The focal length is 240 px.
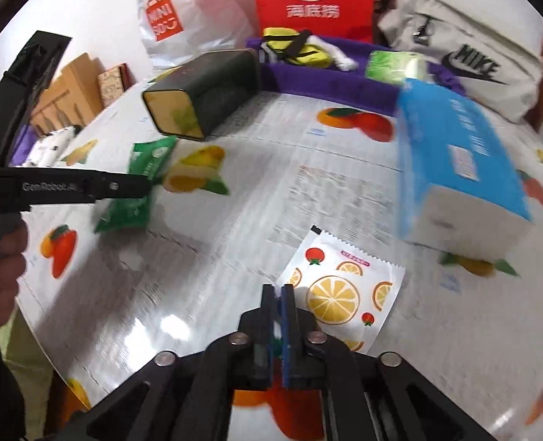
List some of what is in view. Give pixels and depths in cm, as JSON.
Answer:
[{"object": "sachet", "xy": [129, 211], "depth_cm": 17.4}, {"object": "tin", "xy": [203, 92], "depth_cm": 19.2}, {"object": "blue tissue pack", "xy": [461, 166], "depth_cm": 10.0}]

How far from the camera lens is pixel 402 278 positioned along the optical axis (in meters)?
0.13

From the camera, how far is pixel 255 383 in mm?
63

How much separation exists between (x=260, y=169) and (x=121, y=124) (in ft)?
0.90

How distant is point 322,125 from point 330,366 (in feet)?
0.70

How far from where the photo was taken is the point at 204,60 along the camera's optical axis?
0.22 m

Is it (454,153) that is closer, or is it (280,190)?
(454,153)

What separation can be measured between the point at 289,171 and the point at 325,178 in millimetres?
30

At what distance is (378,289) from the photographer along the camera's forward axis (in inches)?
4.89

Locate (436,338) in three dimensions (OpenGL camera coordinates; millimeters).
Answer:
(97, -68, -101)

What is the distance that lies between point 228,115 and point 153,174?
0.340 feet

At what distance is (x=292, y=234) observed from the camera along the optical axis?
0.500 ft

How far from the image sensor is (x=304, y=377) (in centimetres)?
6.3

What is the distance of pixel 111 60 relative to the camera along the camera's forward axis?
1.887 feet

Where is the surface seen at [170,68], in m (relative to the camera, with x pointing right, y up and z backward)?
(-0.233, 0.353, -0.427)

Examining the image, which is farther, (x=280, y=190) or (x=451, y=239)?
(x=280, y=190)

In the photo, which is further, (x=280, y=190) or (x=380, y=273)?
(x=280, y=190)

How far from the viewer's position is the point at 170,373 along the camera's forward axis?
0.06m
